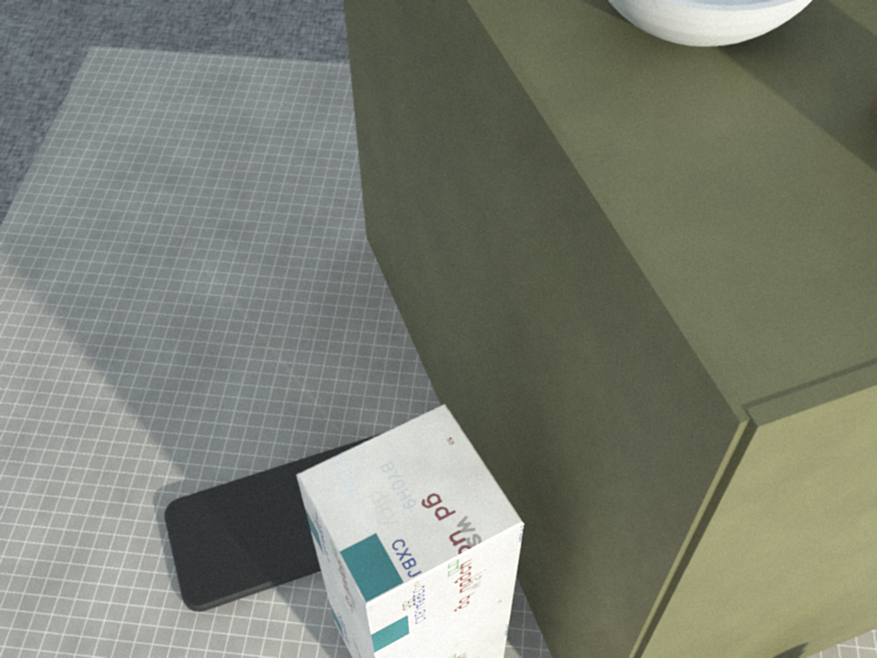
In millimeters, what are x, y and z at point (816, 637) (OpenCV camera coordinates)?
(206, 168, 532)

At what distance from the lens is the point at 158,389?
682 mm

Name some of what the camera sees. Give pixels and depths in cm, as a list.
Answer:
- box (414,543): 41.2 cm

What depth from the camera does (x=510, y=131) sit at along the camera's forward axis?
373 mm

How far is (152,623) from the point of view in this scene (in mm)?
584

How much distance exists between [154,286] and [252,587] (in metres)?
0.260

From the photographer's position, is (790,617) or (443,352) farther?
(443,352)

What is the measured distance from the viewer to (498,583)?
0.459 metres

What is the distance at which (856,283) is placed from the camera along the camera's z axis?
0.294 meters

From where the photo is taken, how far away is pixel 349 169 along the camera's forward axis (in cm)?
80.9

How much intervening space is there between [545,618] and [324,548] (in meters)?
0.166

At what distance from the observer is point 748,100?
34.3cm

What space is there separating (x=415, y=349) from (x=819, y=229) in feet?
1.377

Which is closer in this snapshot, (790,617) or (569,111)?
(569,111)

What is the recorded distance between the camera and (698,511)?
0.309 meters

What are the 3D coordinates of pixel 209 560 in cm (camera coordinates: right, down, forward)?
(-14.0, 14.2, 59.8)

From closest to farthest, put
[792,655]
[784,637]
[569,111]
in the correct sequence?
1. [569,111]
2. [784,637]
3. [792,655]

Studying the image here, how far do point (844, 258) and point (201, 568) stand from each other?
17.06 inches
